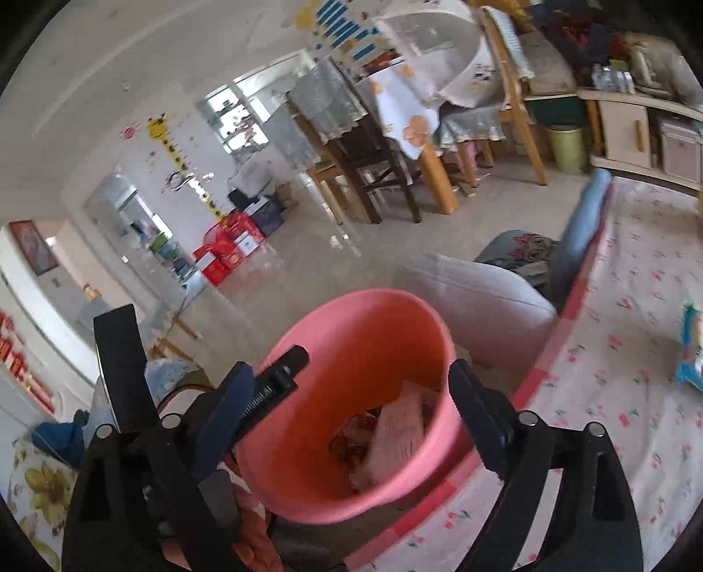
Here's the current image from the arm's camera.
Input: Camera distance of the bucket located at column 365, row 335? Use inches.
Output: 11.8 inches
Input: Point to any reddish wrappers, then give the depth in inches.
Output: column 352, row 436, 12.2 inches
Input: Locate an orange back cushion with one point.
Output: This photo doesn't show any orange back cushion.
